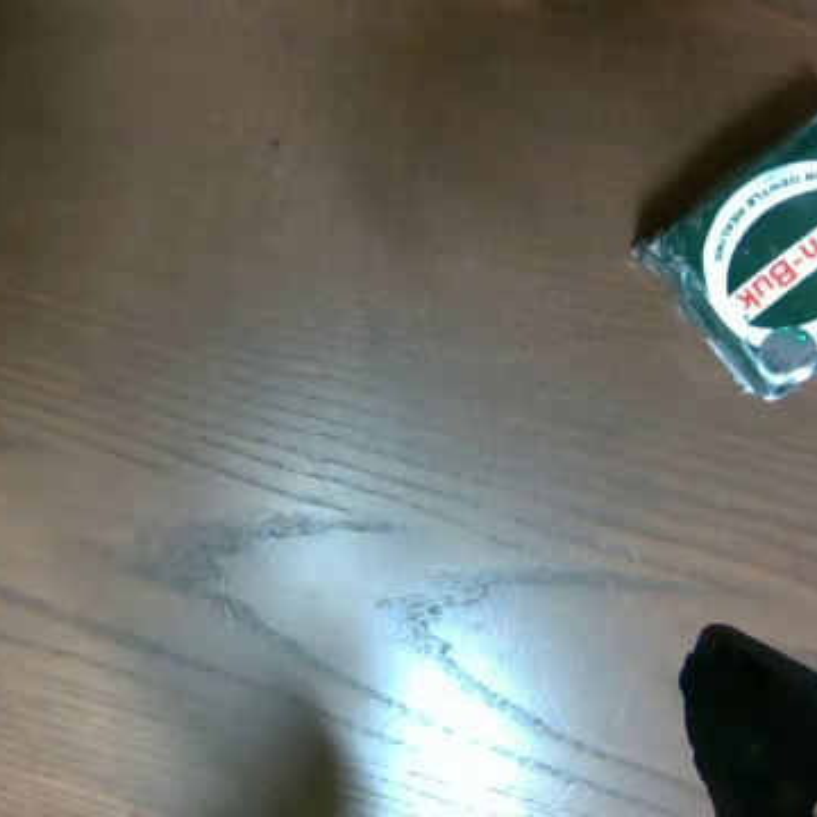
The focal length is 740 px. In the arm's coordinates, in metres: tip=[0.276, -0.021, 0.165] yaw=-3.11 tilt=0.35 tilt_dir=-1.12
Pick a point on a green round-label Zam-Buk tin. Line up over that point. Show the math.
Green round-label Zam-Buk tin: at (806, 253)
Where the gripper would land: (389, 435)
Offset right in the picture ≈ 0.122 m
Offset up in the picture ≈ 0.064 m
Picture right, in the arm's axes = (cos(yaw), sin(yaw)) = (cos(-3.11), sin(-3.11)) = (-1.000, -0.032)
Picture up, in the arm's axes = (-sin(yaw), cos(yaw)) = (0.032, -1.000)
Move = offset right × picture right + offset up × picture up = 0.122 × (-1.000, -0.032) + 0.064 × (0.032, -1.000) = (-0.120, -0.068) m
Goal = tip + move = (0.276, -0.021) + (-0.120, -0.068) = (0.156, -0.089) m
Length of the move = √((-0.120)² + (-0.068)²) = 0.138 m
Lined up already (within 0.02 m)? 0.138 ≥ 0.02, so no
